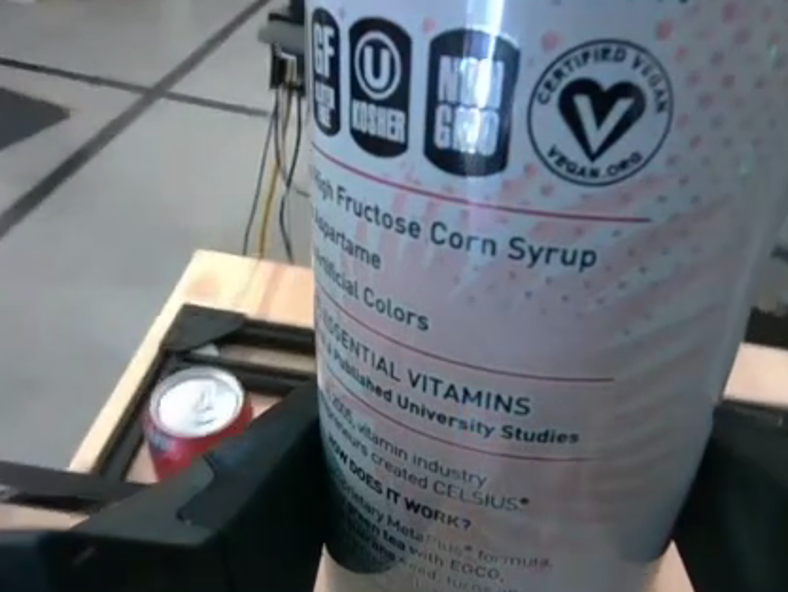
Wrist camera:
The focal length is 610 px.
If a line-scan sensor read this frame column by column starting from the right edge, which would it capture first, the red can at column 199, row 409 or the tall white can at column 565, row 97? the tall white can
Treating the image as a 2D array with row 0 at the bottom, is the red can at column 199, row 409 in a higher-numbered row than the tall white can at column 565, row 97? no
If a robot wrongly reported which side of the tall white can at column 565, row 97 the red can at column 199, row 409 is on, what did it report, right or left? right
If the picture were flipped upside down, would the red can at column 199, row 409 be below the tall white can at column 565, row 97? no
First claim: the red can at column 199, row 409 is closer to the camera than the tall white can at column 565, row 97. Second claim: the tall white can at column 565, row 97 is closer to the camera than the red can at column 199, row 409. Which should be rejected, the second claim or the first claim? the first claim
